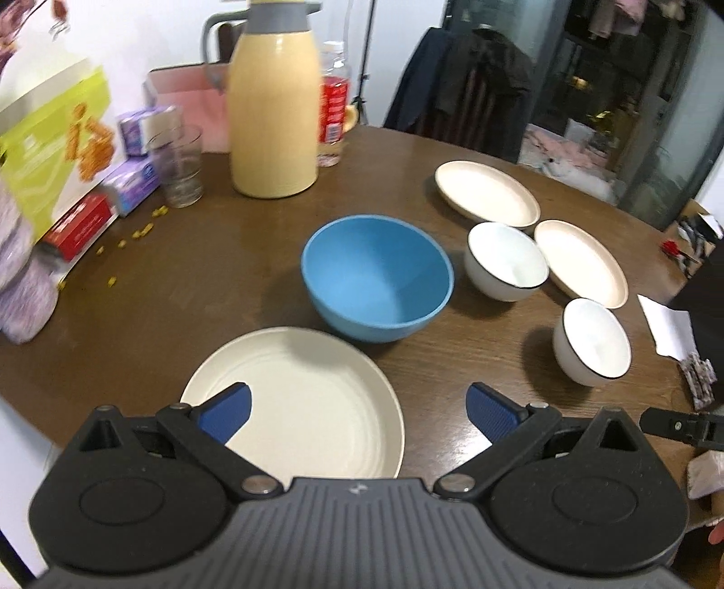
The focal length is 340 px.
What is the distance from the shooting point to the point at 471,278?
407 millimetres

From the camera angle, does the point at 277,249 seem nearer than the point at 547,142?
Yes

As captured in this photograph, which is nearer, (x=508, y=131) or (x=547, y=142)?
(x=508, y=131)

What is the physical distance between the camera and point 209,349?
1.074 feet

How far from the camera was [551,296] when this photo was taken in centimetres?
44.1

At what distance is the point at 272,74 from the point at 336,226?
223mm

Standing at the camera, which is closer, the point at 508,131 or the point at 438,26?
the point at 508,131

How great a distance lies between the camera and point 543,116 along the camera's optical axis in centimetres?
300.9

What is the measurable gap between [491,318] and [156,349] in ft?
1.294

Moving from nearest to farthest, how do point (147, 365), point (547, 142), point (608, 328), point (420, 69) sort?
point (147, 365), point (608, 328), point (420, 69), point (547, 142)

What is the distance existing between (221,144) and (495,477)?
68.4 centimetres

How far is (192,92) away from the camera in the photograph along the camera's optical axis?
1.656 ft

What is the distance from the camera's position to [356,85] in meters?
1.537

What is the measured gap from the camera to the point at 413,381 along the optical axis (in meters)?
0.336

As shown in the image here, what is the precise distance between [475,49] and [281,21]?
1.043 metres

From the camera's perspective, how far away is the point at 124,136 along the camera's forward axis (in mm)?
396

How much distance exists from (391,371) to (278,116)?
353 millimetres

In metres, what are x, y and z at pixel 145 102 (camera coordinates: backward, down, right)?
(-0.495, -0.407, -0.437)

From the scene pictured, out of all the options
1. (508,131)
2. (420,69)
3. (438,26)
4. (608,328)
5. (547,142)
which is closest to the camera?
(608,328)

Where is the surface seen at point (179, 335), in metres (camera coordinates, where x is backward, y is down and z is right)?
(-0.331, 0.036, -0.198)

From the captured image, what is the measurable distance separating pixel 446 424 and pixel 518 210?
1.421ft

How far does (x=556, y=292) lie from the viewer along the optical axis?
45.0cm

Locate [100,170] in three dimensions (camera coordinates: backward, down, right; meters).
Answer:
(-0.378, -0.204, -0.403)
